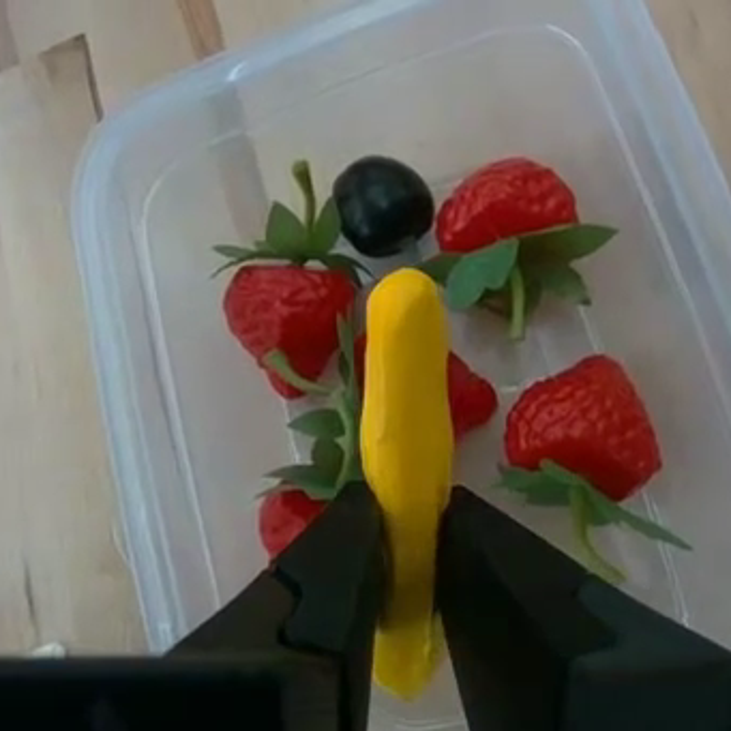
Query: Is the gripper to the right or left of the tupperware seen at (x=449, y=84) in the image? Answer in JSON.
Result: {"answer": "left"}
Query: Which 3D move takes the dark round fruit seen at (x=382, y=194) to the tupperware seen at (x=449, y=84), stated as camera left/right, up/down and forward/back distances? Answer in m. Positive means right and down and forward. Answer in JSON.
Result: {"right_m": 0.025, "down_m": -0.049, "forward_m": 0.041}
